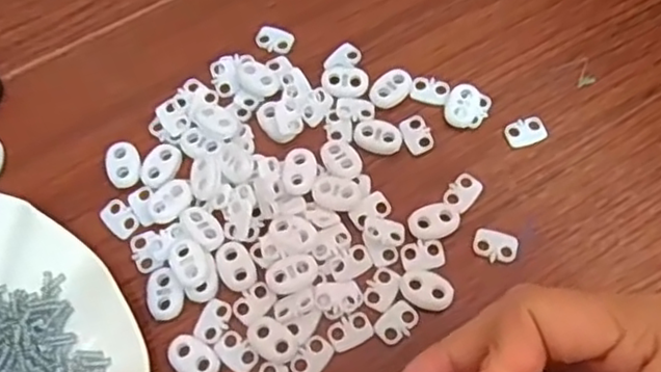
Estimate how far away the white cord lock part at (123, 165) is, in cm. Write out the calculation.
Endpoints: (122, 141), (122, 188)
Actual span ≈ 2.2 cm
Apparent span = 188 − 141 = 47 px
Focal length ≈ 680 px
Distance = focal length × actual span ÷ apparent span = 680 × 2.2 ÷ 47 = 31.8 cm
